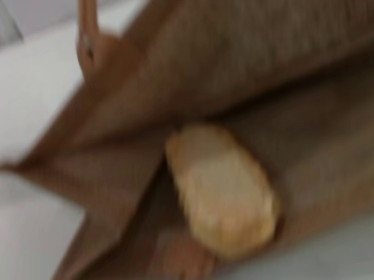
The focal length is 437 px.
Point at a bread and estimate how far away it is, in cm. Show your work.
Location: (222, 189)
Edges: (182, 210), (261, 167)
Size in the image = √((261 − 182)² + (210 − 167)²) = 90 px
True size ≈ 6.5 cm
Depth = focal length × true size ÷ size in the image = 437 × 6.5 ÷ 90 = 31.6 cm
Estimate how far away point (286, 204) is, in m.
0.32
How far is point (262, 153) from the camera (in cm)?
37.2
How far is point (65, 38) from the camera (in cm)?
75.1
